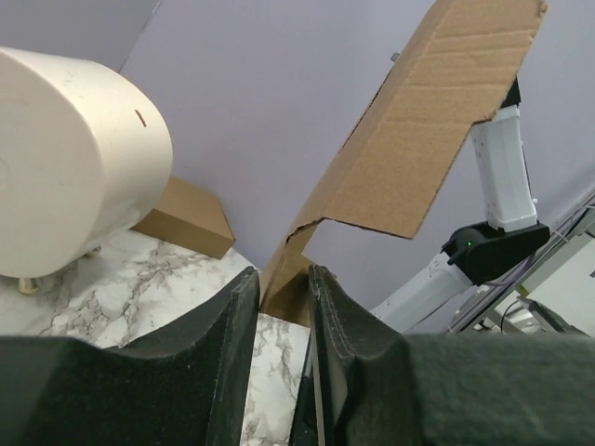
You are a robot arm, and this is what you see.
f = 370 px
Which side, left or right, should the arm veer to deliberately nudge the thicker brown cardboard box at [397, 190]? right
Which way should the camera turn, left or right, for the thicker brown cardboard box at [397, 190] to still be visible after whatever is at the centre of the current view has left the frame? right
